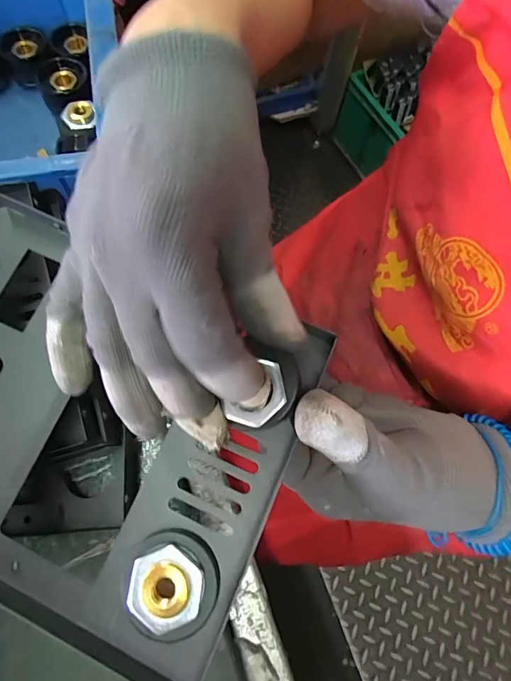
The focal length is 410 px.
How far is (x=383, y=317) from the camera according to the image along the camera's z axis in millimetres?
292

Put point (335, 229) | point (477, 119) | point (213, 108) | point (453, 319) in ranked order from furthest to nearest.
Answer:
point (335, 229) → point (453, 319) → point (477, 119) → point (213, 108)

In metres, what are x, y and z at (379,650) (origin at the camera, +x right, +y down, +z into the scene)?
(0.257, 0.644, 0.883)

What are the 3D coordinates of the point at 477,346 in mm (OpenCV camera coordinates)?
(127, 3, 240)

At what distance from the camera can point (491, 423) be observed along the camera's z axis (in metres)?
0.238

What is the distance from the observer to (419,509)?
18.9 centimetres

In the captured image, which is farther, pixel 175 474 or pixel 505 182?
pixel 505 182

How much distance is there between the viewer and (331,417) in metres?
0.163

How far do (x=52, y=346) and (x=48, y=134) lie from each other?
0.230 m

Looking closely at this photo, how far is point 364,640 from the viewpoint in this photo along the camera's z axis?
2.904 feet

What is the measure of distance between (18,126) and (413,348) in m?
0.343

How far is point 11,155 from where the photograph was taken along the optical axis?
0.308 metres

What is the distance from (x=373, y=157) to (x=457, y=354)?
3.672ft

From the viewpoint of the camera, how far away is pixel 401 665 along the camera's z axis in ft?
2.868

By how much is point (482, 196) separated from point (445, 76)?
0.076 meters

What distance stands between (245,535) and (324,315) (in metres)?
0.226

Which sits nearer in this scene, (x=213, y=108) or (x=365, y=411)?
(x=213, y=108)

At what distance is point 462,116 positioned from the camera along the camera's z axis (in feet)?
0.734

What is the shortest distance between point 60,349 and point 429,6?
27.8 cm

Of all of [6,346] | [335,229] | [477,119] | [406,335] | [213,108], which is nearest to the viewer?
[213,108]

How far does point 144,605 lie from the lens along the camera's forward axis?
15.4cm

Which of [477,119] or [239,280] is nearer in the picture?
[239,280]

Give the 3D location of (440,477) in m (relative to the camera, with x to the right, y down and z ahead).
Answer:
(0.081, 0.060, 0.186)
